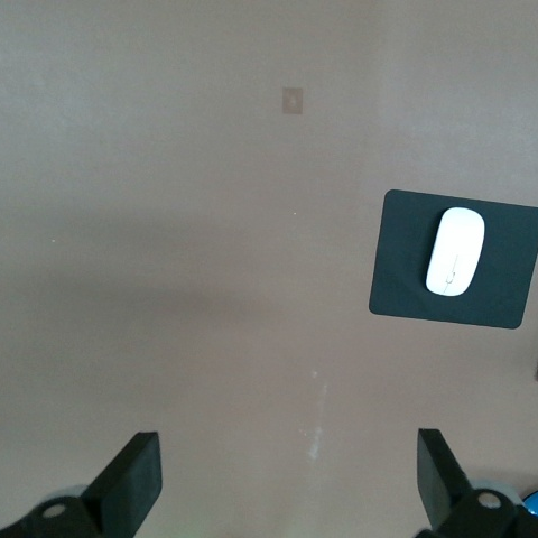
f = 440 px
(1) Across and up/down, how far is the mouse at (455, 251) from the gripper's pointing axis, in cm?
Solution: In the gripper's own frame, pointing the fingers straight at the mouse at (455, 251) calls for a shift of 18.1 centimetres right and 5.7 centimetres up.
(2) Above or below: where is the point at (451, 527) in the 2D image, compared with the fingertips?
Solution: The point at (451, 527) appears below the fingertips in the 2D image.
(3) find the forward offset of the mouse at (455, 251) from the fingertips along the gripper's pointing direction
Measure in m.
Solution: The fingertips would draw even with the mouse at (455, 251) after a forward move of 0.385 metres.
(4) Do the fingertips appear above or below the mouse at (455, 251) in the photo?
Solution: In the photo, the fingertips are below the mouse at (455, 251).
